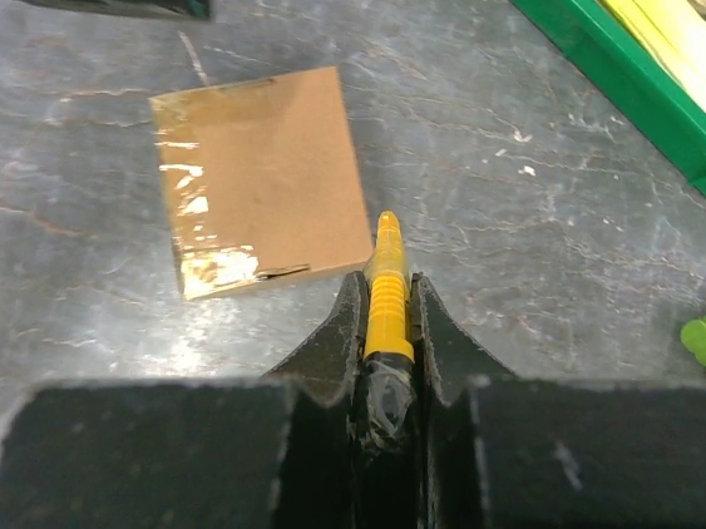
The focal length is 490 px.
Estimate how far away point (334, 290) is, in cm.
31.8
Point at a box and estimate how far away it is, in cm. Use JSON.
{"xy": [260, 174], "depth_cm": 26.2}
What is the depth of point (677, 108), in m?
0.287
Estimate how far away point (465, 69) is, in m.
0.344
